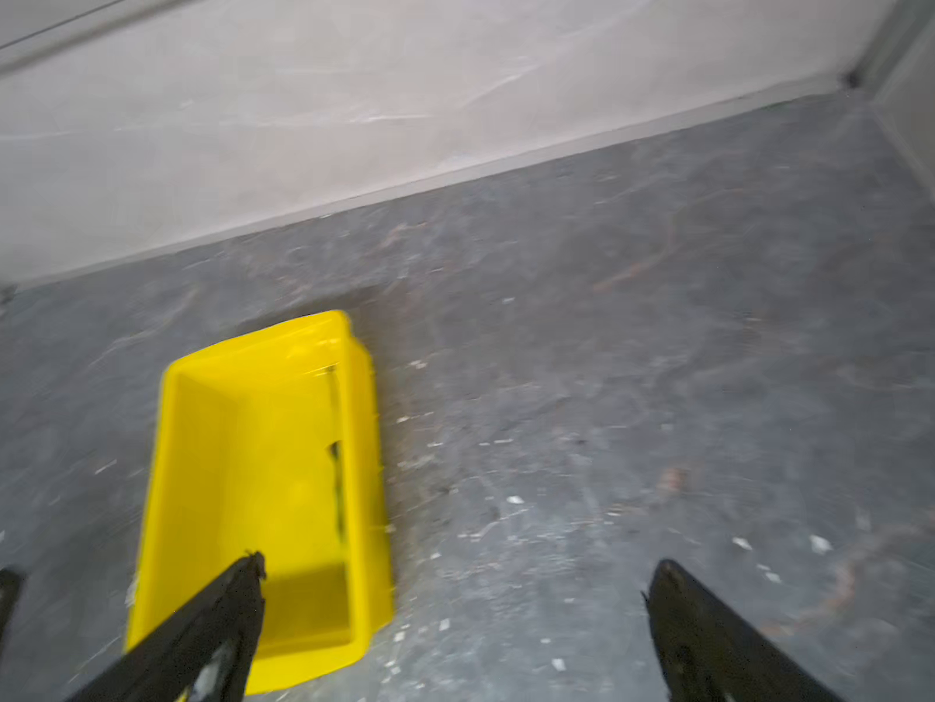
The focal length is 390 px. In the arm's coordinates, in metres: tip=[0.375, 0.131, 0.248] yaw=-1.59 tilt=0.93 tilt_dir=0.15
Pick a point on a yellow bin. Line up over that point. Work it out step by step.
Yellow bin: pixel (265, 478)
Going straight down, the gripper lands at: (524, 556)
Offset right in the picture ≈ -0.241 m
Offset up in the picture ≈ 0.063 m
Picture right, in the arm's axes = (cos(yaw), sin(yaw)) = (cos(-1.59), sin(-1.59)) = (-0.019, -1.000)
Picture up, in the arm's axes = (-sin(yaw), cos(yaw)) = (1.000, -0.019)
Move = offset right · picture right + offset up · picture up = -0.241 · (-0.019, -1.000) + 0.063 · (1.000, -0.019) = (0.068, 0.240) m
New position = tip + move = (0.375, 0.131) + (0.068, 0.240) = (0.443, 0.371) m
Distance to move = √(0.068² + 0.240²) = 0.249 m
Lined up before the move (within 0.02 m)? 0.249 ≥ 0.02, so no
